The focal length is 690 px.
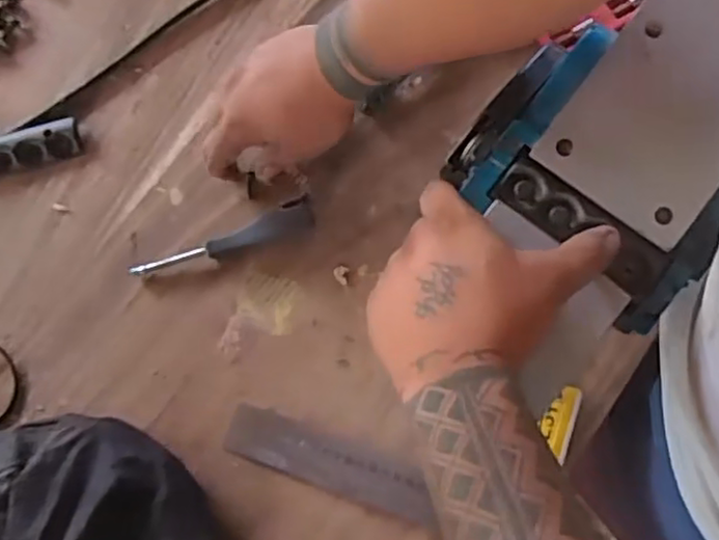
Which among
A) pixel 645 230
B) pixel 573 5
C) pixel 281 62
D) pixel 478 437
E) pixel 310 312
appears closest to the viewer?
pixel 478 437

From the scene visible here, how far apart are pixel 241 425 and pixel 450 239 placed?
0.884 ft

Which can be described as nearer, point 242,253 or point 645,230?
point 645,230

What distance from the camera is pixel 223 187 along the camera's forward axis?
1.934 ft

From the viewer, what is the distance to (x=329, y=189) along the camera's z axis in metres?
0.588

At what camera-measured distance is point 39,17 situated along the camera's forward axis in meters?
0.637

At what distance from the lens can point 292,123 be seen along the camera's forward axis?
506 mm

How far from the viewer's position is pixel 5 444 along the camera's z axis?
20.89 inches

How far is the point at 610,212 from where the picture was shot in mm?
397

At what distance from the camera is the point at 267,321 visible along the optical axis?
57.0cm

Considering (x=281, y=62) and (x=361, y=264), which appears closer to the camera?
(x=281, y=62)

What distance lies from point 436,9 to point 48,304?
0.406m

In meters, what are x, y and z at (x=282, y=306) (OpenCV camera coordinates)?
(-0.061, 0.029, 0.572)

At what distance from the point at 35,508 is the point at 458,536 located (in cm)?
32.5

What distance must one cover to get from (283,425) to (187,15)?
364mm

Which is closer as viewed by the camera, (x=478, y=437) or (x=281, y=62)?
(x=478, y=437)

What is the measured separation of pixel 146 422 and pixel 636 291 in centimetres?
38.1

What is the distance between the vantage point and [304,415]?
55.5 cm

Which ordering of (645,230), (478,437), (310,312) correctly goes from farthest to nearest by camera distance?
(310,312) > (645,230) > (478,437)

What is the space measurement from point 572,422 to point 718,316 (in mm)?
188

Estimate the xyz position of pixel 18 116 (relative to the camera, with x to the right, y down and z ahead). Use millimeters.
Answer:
(-297, -135, 623)

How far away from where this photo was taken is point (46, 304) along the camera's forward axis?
594 millimetres

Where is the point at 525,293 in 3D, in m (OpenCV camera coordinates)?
(0.085, 0.012, 0.352)
